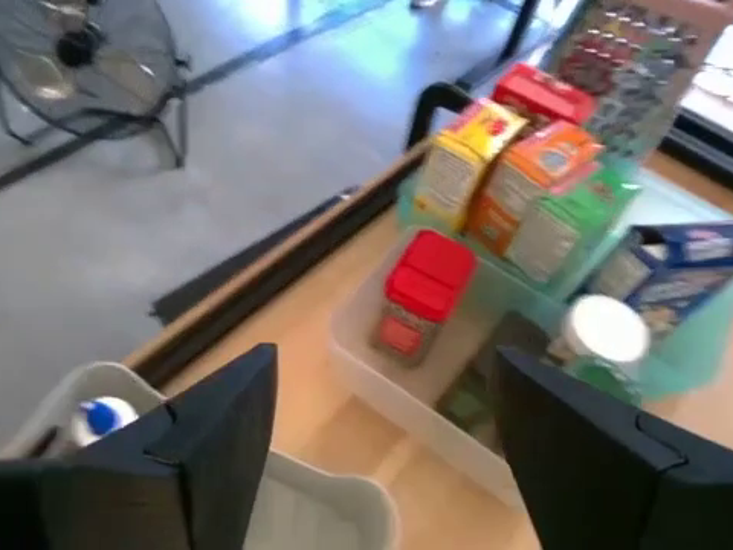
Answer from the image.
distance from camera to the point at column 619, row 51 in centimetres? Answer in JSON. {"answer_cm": 43}
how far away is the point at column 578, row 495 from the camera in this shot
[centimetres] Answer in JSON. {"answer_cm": 7}
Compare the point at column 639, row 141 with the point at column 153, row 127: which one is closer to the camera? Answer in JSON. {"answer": "point at column 639, row 141"}
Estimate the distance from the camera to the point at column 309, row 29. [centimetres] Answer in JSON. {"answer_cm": 218}
